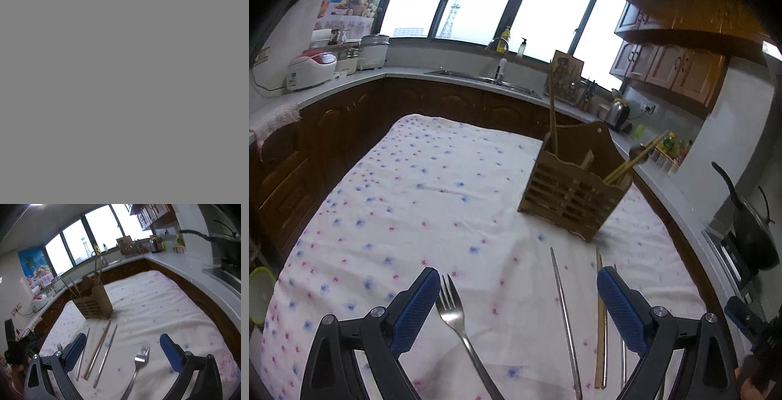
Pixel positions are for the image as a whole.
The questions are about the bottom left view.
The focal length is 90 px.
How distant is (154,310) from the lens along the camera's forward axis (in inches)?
11.61

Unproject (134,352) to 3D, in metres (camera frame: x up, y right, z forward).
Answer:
(-0.112, 0.031, 0.206)

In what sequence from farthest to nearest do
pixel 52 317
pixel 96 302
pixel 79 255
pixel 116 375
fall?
1. pixel 79 255
2. pixel 52 317
3. pixel 96 302
4. pixel 116 375

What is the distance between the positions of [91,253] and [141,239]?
3.402 ft

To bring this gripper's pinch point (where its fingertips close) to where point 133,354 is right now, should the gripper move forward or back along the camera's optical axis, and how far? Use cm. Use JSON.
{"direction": "forward", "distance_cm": 7.4}

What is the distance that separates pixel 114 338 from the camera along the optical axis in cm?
26.3

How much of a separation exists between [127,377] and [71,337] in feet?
0.94

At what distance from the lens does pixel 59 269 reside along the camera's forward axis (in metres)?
1.73

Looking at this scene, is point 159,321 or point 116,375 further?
point 159,321

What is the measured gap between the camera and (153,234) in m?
1.35

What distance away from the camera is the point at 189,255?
0.53 meters

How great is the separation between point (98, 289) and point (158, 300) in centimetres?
22.6

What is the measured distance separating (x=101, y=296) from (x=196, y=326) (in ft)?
1.05

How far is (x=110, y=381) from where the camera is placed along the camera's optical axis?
0.16m

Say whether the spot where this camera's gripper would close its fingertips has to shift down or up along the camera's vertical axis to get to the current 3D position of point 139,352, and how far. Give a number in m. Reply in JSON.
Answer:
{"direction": "down", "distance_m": 0.073}

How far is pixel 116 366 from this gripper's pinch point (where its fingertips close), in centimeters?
12.3

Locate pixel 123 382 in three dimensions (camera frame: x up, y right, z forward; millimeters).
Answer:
(-162, 4, 149)

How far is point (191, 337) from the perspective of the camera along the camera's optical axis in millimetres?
169

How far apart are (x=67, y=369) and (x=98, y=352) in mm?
198

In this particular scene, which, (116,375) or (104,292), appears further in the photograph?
(104,292)

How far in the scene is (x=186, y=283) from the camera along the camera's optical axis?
0.35 metres

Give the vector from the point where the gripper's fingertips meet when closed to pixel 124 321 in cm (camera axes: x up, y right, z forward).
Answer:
(-1.2, 0.8, 18.1)

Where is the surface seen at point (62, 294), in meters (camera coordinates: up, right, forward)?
(0.201, -0.977, 1.270)

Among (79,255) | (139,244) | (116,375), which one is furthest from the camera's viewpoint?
(79,255)

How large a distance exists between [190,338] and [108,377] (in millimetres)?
215

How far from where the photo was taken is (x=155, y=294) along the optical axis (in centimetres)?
36.8

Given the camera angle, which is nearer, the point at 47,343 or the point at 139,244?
the point at 47,343
